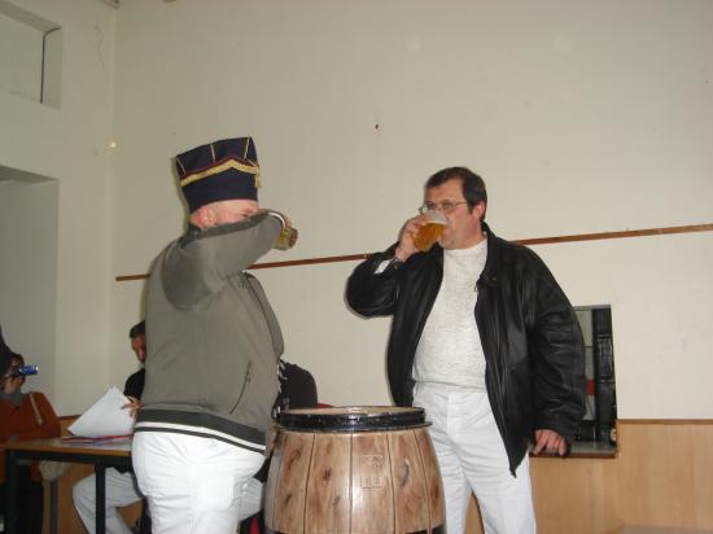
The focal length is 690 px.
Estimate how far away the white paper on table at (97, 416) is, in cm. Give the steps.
Opposite edges: (67, 427), (133, 427)
Physical size ≈ 28.0 cm
Size in pixels = 133 - 67 = 66 px
Depth = focal length × physical size / size in pixels = 690 × 28.0 / 66 = 292.7 cm
